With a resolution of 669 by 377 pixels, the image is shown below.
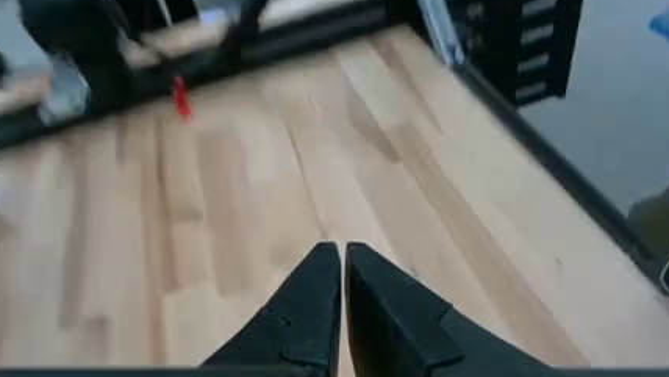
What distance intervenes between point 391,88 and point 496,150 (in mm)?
138

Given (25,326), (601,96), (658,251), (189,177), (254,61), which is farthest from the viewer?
(601,96)

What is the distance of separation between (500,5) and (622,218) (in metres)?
0.361

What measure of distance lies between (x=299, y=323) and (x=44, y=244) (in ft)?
1.512

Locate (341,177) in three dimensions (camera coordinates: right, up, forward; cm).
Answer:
(0.5, 1.0, 45.0)

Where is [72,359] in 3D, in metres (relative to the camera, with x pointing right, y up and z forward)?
(-0.193, -0.125, 0.359)

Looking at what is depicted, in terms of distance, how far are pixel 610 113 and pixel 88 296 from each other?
1.574 metres

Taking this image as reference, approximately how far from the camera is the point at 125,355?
1.166 ft

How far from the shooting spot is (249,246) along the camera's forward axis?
16.14 inches

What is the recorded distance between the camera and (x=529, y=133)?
0.449 metres

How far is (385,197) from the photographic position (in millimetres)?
425

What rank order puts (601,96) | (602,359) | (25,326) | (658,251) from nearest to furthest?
(602,359)
(658,251)
(25,326)
(601,96)

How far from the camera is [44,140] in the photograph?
1.864 feet

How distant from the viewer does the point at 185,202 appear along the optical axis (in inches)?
18.01

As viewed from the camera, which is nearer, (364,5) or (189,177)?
(189,177)

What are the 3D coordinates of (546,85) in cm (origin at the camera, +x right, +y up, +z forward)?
(29.6, 14.6, 73.2)

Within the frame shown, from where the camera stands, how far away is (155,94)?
1.915ft

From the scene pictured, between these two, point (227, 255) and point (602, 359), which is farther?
point (227, 255)

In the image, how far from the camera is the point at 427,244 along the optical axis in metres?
0.386

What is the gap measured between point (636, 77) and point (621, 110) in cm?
18.2

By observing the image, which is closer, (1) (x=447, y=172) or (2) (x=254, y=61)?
(1) (x=447, y=172)

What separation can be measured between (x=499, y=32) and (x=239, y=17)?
333mm

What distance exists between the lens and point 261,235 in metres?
0.417
